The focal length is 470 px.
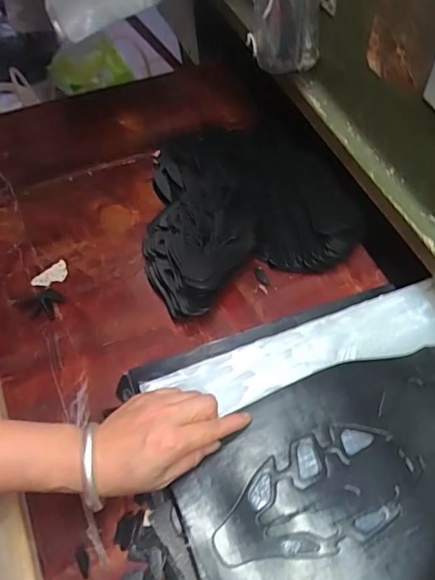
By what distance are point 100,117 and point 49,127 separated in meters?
0.076

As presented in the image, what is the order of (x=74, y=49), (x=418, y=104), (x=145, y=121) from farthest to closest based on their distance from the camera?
(x=74, y=49)
(x=145, y=121)
(x=418, y=104)

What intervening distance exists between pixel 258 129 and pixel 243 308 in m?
0.287

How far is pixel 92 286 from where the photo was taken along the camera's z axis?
58.1 cm

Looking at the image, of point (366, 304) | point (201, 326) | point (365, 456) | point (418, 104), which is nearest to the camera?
point (365, 456)

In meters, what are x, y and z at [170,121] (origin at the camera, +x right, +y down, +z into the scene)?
(-0.065, -0.245, 0.729)

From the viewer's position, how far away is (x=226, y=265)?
53.3cm

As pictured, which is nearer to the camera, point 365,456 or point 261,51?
point 365,456

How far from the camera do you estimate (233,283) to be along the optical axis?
0.547 meters

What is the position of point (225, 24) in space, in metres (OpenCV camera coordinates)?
(0.018, -0.431, 0.813)

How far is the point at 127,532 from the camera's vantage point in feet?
1.382

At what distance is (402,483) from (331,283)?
255 millimetres

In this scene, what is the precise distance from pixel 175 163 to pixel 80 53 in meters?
0.540

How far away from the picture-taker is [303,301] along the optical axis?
0.561 m

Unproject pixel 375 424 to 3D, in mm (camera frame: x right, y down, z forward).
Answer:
(143, 122, 408)

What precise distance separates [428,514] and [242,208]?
391mm

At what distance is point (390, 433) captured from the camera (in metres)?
0.403

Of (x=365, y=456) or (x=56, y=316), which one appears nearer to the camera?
(x=365, y=456)

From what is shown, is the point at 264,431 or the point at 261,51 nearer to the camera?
the point at 264,431

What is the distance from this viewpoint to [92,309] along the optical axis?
1.840ft

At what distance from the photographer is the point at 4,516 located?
0.420 metres

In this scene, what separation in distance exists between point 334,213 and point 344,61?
6.55 inches

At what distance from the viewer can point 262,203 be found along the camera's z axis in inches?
23.03
